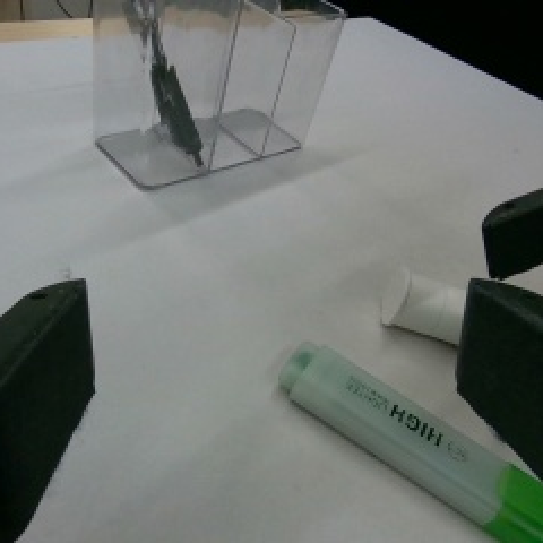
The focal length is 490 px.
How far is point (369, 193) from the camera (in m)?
0.30
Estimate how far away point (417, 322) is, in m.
0.21
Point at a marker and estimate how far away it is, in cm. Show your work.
Location: (476, 480)
Endpoints: (431, 491), (465, 438)
Size in the image = sqrt((465 - 431)^2 + (491 - 438)^2) = 63 px
Actual size ≈ 2.2 cm
Distance from the camera = focal length * actual size / size in the image = 490 * 2.2 / 63 = 17.1 cm
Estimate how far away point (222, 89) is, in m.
0.25
